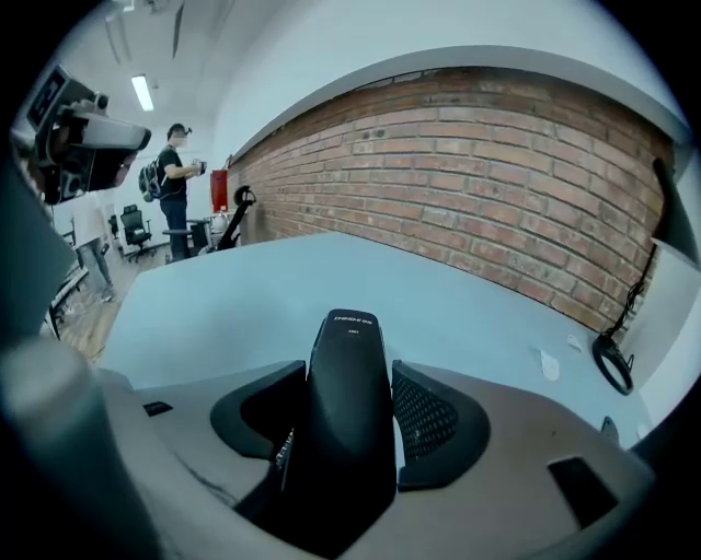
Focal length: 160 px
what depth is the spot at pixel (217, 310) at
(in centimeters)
around 24.4 cm
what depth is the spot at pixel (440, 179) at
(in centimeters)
around 44.9 cm
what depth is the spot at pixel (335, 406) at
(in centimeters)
around 8.0 cm
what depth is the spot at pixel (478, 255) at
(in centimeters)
around 44.3 cm
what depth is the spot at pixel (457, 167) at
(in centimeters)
around 40.4 cm
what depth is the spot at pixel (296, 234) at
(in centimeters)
around 111.5 cm
